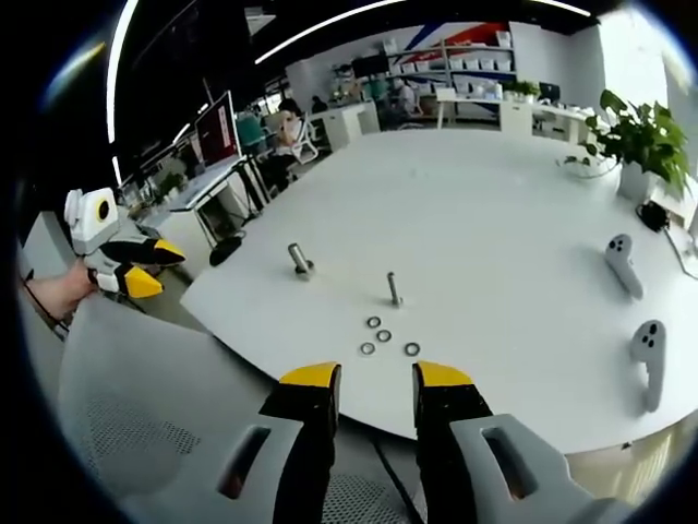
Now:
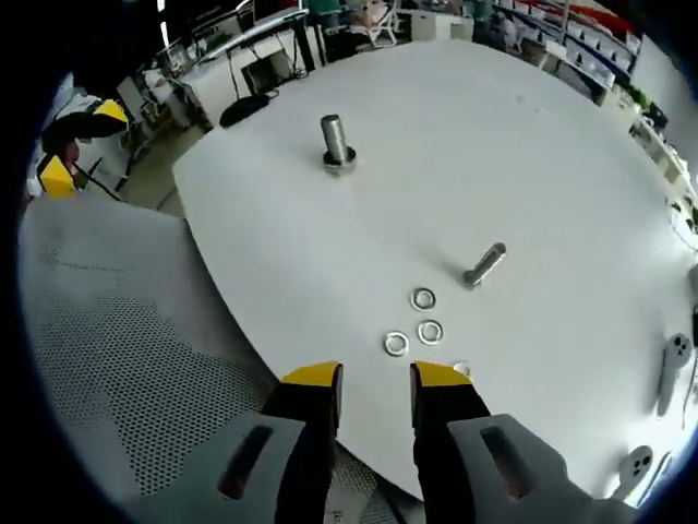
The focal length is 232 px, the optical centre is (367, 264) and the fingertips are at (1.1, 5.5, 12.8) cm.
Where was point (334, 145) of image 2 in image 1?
[299, 261]
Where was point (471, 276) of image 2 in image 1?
[395, 300]
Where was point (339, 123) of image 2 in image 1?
[298, 247]
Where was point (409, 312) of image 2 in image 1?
[368, 331]
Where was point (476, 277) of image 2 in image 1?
[397, 299]
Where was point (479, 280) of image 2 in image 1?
[399, 300]
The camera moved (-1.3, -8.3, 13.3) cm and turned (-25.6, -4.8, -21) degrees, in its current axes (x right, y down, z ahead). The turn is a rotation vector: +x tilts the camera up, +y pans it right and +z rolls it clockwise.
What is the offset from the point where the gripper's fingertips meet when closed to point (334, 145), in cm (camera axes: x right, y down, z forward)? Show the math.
Match in image 1: (299, 261)
Lens distortion: too large to triangulate
Estimated depth ≈ 20.6 cm
Right of the camera ≈ -3.2 cm
Down from the camera ≈ -11.7 cm
From the fingertips = (right, down, depth) − fingertips = (-3.2, -11.7, 20.6) − (1.1, 5.5, 12.8) = (-4.3, -17.2, 7.8) cm
Is that point where the fingertips would close? no
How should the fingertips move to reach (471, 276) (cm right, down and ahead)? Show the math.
Match in image 1: (395, 300)
Lens distortion: small
Without the rotation = (395, 300) rotated by (25.6, 4.8, 21) degrees = (420, 208)
Disparity in y = 208 − 276 = -68 px
Pixels from centre = 208 − 264 = -56 px
Depth = (focal length × move down − pixels from centre × move ahead) / disparity = (232 × (-8.3) − (-56) × 13.3) / (-68) = (-1925.6 − (-744.8)) / (-68) = -1180.8 / (-68) = 17.4 cm
Right of the camera ≈ 8.4 cm
Down from the camera ≈ 1.0 cm
From the fingertips = (right, down, depth) − fingertips = (8.4, 1.0, 17.4) − (1.1, 5.5, 12.8) = (7.3, -4.5, 4.6) cm
Is that point where the fingertips would close? no
